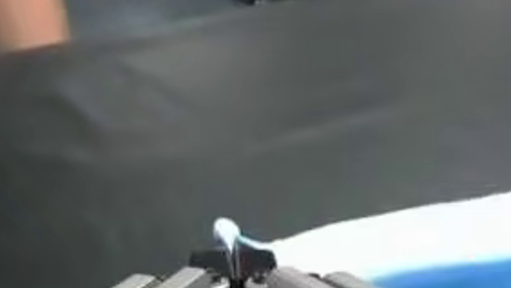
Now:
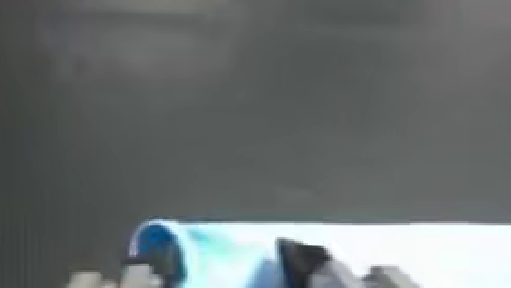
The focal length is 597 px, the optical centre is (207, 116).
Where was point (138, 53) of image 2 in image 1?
[168, 203]
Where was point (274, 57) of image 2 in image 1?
[284, 170]
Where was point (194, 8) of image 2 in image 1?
[205, 142]
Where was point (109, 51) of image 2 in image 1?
[144, 209]
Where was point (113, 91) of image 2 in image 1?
[156, 248]
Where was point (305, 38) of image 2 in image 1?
[306, 142]
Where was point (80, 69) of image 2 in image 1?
[124, 235]
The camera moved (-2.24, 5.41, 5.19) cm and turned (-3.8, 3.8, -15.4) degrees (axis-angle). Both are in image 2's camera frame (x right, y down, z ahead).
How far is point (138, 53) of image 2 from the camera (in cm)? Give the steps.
Same point in image 1: (168, 203)
Lens distortion: small
Corrected for the turn = (168, 203) rotated by (3.8, -3.8, 15.4) degrees = (112, 145)
Shift in y = 145 - 53 = 92 px
Pixels from centre = 145 - 116 = 29 px
Depth = (focal length · move down - pixels from centre · move ahead) / shift = (597 · 5.41 - 29 · 5.19) / 92 = (3229.77 - 150.51) / 92 = 3079.26 / 92 = 33.5 cm
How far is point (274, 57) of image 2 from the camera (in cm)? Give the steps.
Same point in image 1: (284, 170)
Lens distortion: small
Corrected for the turn = (284, 170) rotated by (3.8, -3.8, 15.4) degrees = (233, 144)
Shift in y = 144 - 57 = 87 px
Pixels from centre = 144 - 116 = 28 px
Depth = (focal length · move down - pixels from centre · move ahead) / shift = (597 · 5.41 - 28 · 5.19) / 87 = (3229.77 - 145.32) / 87 = 3084.45 / 87 = 35.5 cm
